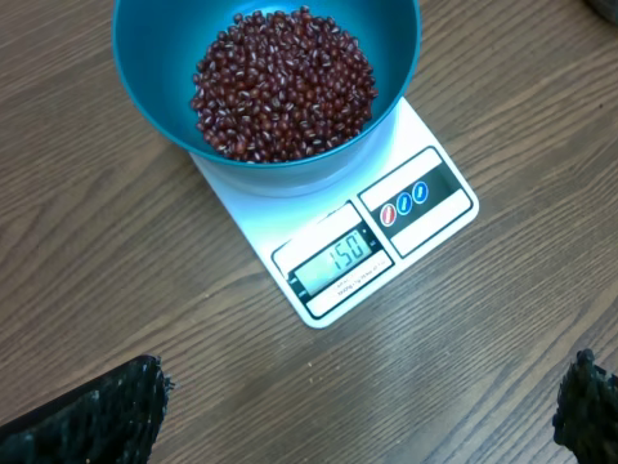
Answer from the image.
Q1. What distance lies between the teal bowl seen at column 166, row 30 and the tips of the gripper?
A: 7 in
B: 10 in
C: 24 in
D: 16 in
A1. B: 10 in

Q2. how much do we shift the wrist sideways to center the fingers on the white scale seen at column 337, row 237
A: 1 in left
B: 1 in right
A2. A: 1 in left

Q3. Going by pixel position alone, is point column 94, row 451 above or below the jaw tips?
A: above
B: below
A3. B: below

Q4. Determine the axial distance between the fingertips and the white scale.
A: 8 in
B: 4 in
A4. A: 8 in

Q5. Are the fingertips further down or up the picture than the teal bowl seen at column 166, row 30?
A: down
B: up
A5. A: down

